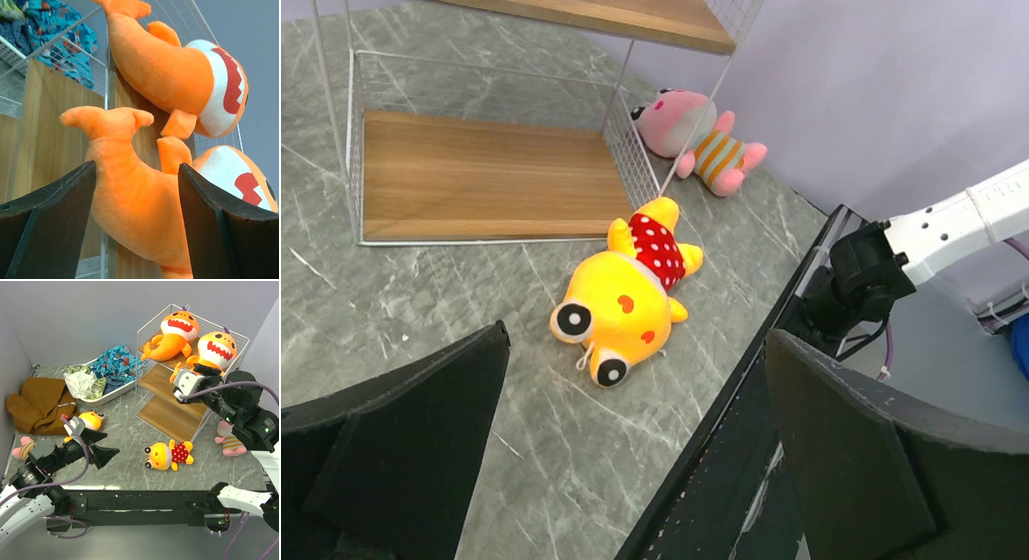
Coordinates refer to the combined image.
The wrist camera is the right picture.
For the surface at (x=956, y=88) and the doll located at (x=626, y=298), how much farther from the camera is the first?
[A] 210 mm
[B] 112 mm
[A] 210 mm
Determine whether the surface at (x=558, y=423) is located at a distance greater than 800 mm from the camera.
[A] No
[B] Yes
[A] No
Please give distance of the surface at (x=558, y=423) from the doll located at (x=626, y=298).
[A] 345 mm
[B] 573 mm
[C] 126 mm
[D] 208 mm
[C] 126 mm
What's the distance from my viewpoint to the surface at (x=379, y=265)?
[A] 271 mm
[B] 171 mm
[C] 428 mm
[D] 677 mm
[C] 428 mm
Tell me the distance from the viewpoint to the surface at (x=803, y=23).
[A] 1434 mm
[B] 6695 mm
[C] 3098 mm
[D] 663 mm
[D] 663 mm
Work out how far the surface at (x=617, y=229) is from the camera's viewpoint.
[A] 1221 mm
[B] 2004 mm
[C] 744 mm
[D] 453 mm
[D] 453 mm
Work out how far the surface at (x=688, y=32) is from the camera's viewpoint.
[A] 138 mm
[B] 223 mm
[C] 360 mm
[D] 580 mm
[C] 360 mm
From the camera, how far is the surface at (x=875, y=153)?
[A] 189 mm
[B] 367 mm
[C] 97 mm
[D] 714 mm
[D] 714 mm
